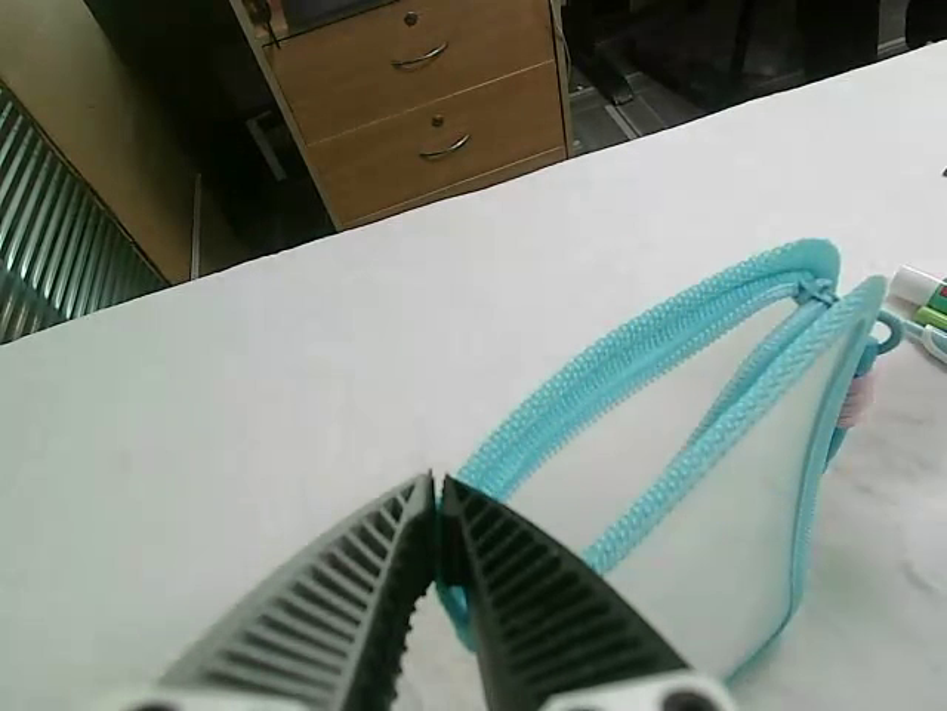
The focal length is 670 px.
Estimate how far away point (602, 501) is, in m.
0.409
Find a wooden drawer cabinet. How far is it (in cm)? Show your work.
Location: (372, 114)
Opposite edges: (284, 114), (563, 114)
Size in the image = 563 - 284 = 279 px
Real size ≈ 67.8 cm
Depth = focal length · real size / size in the image = 670 · 67.8 / 279 = 162.8 cm
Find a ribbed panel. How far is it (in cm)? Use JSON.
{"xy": [59, 239], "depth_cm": 119.8}
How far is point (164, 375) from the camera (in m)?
0.582
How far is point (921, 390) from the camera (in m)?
0.403
